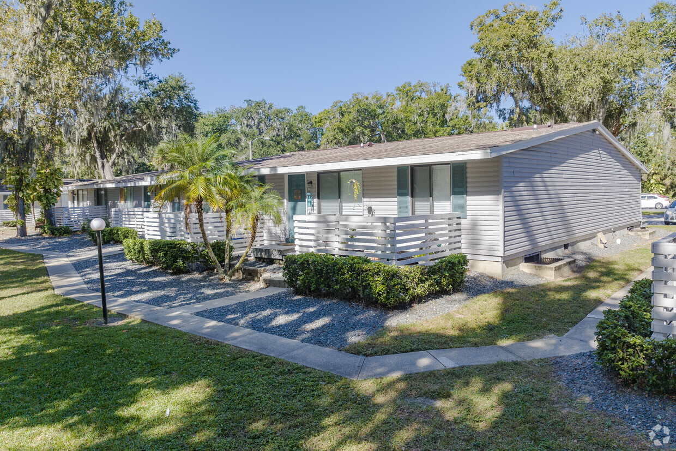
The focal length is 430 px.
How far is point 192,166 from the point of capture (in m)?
9.05

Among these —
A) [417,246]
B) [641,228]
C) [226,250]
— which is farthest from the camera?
[641,228]

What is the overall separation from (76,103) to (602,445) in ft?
82.8

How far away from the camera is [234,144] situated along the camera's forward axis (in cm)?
5200

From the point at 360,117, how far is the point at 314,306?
101 feet

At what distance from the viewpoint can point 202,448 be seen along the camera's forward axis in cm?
317

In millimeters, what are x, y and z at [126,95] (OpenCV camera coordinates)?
(-13166, -8120, 26578)

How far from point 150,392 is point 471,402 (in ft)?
9.84

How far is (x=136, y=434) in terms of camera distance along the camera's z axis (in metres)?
3.37

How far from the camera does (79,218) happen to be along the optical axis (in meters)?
21.9

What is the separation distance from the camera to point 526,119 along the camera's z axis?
85.4 ft

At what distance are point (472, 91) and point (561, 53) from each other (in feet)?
17.9

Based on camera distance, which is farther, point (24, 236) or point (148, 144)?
point (148, 144)

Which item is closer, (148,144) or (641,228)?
(641,228)

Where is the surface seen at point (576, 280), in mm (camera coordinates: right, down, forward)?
(5117, 1170, 9148)

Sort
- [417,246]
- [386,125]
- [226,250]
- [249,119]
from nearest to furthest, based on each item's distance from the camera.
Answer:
[417,246]
[226,250]
[386,125]
[249,119]

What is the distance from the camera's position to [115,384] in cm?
427

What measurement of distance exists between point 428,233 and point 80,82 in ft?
70.9

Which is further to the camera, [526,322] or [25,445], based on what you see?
[526,322]

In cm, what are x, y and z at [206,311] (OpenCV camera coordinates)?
(-226, 148, 730)

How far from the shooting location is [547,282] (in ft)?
29.6

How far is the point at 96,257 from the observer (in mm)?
13938

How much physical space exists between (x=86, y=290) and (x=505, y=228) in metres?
9.09
